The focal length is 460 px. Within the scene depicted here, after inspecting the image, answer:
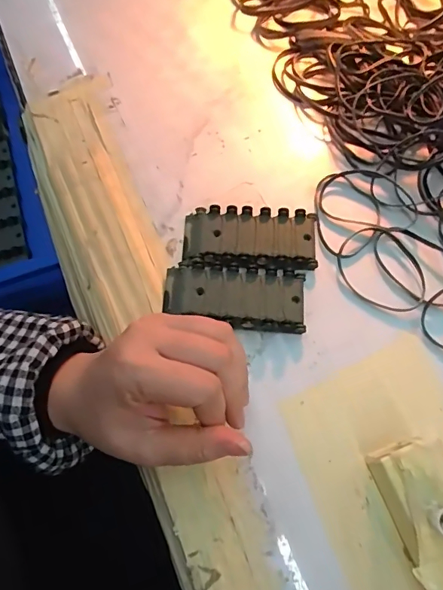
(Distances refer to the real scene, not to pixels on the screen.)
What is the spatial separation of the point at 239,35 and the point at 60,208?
232 millimetres

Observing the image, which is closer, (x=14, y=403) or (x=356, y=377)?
(x=14, y=403)

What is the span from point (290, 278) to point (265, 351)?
54 millimetres

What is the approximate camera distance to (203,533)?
0.908ft

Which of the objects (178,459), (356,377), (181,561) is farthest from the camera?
(356,377)

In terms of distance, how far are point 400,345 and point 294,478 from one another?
0.115 metres

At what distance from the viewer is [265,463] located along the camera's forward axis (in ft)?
0.956

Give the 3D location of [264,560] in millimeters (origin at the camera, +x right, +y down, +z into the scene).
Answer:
(26, 157, 270)

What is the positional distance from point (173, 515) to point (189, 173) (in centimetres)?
24.7

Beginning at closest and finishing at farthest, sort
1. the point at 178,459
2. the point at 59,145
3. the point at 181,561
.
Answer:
the point at 178,459, the point at 181,561, the point at 59,145

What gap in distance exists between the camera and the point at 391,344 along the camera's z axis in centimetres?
31.4

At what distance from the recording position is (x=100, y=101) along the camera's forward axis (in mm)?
394

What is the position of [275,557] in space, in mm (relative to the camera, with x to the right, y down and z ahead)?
(32, 155, 271)

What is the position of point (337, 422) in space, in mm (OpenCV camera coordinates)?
(76, 83, 298)

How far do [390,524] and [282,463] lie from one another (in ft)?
0.235

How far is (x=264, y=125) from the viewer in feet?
1.253

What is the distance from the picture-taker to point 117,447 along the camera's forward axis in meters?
0.249

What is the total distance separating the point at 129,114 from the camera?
39.5 centimetres

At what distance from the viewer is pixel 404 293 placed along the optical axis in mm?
325

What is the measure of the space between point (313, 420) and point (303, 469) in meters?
0.031

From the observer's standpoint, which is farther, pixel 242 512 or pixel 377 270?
pixel 377 270

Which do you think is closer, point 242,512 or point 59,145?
point 242,512

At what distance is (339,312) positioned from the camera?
324mm
